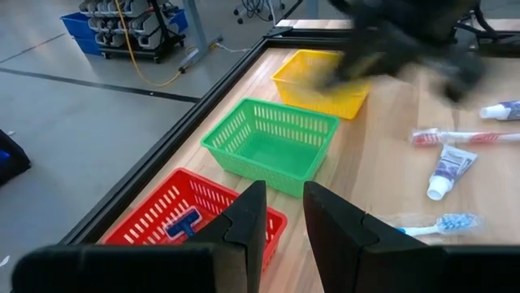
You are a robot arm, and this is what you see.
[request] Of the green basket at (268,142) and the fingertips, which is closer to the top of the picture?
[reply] the green basket at (268,142)
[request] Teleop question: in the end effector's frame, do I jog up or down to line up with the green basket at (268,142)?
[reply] down
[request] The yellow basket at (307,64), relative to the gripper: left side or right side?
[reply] right
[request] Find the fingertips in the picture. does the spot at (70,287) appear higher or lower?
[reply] lower
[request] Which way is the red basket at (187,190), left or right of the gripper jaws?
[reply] left
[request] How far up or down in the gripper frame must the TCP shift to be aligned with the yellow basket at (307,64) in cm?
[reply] 3.5 cm up
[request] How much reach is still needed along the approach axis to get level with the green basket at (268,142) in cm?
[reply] 28.7 cm
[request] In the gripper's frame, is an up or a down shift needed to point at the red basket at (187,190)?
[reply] down
